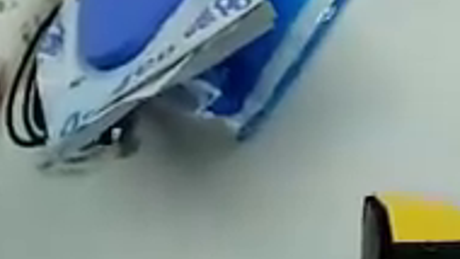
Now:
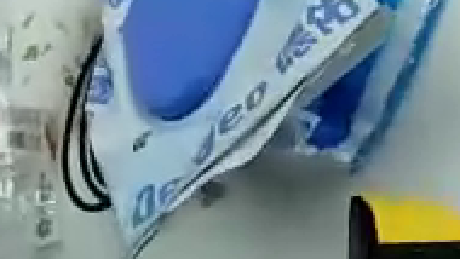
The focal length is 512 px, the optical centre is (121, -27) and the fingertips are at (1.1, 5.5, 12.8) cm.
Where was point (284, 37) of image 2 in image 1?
[195, 16]
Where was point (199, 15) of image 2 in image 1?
out of view
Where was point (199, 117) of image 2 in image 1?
[123, 70]
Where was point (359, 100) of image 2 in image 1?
[254, 84]
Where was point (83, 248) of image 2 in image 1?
[13, 184]
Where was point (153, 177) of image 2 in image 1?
[79, 107]
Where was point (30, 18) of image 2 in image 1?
out of view
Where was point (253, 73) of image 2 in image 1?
[167, 40]
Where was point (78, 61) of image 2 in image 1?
[37, 21]
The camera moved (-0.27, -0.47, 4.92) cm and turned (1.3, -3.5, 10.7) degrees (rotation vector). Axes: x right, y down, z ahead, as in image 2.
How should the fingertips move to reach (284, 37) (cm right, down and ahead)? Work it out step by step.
Same point in image 1: (195, 16)
Lens distortion: too large to triangulate
Depth ≈ 13.7 cm
Right of the camera ≈ 4.5 cm
Down from the camera ≈ 1.8 cm
From the fingertips = (right, down, depth) - fingertips = (4.5, 1.8, 13.7) - (1.1, 5.5, 12.8) = (3.4, -3.7, 0.9) cm
Between the fingers? no
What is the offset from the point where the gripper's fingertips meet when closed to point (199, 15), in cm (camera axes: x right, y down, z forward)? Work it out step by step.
Same point in image 1: out of view, so can't triangulate
Depth ≈ 19.1 cm
Right of the camera = (x - centre x) · depth / focal length = (199 - 121) · 19.1 / 512 = 2.9 cm
Down from the camera = (y - centre y) · depth / focal length = (15 - (-27)) · 19.1 / 512 = 1.6 cm
From the fingertips = (right, down, depth) - fingertips = (2.9, 1.6, 19.1) - (1.1, 5.5, 12.8) = (1.8, -3.9, 6.3) cm
Between the fingers? no
